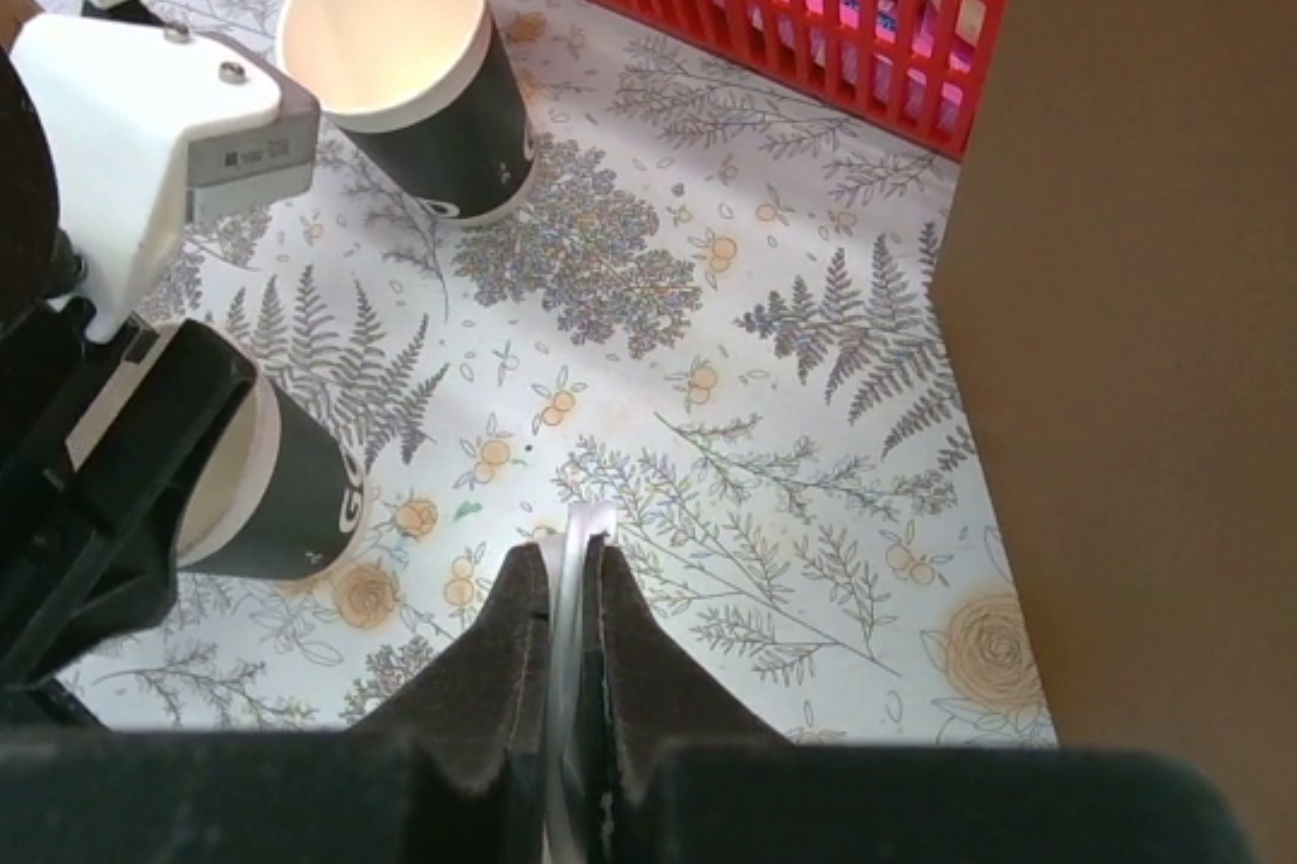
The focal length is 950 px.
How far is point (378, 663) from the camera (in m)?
0.39
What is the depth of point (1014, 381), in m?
0.30
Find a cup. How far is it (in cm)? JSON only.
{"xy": [391, 37], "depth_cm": 36.4}
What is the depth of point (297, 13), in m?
0.37
